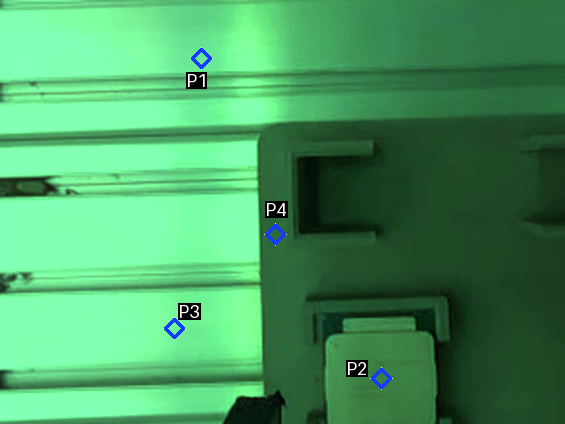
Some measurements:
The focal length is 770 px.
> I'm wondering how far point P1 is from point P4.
~7.9 centimetres
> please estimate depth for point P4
~31.8 centimetres
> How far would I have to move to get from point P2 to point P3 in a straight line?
~8.9 centimetres
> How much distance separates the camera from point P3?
~33.2 centimetres
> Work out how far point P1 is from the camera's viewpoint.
~32.2 centimetres
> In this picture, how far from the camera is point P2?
~30.2 centimetres
